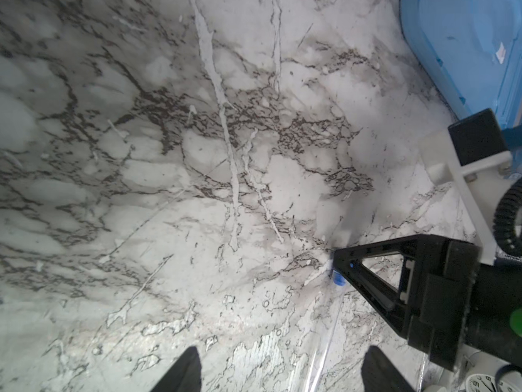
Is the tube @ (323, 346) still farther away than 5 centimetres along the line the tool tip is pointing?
yes
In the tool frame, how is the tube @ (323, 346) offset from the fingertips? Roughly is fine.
right by 4 centimetres, then down by 13 centimetres, then forward by 11 centimetres
